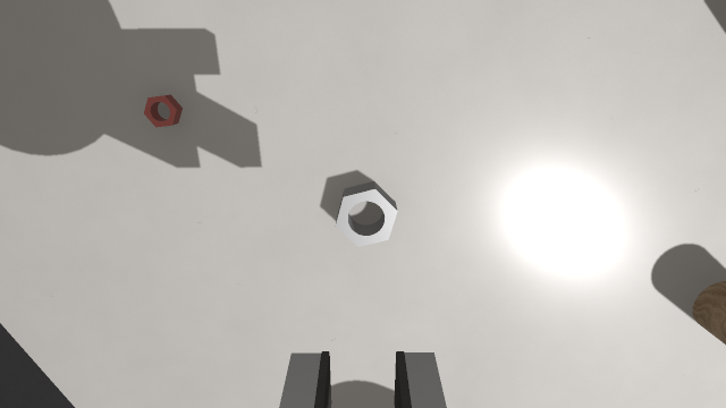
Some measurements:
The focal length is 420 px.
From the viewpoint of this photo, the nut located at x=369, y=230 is 20.0 cm away.
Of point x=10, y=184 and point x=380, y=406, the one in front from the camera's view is point x=10, y=184.
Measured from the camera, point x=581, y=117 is 19.1 cm away.
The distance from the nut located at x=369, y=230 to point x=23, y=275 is 18.0 cm.
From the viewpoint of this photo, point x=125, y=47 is 18.0 cm away.
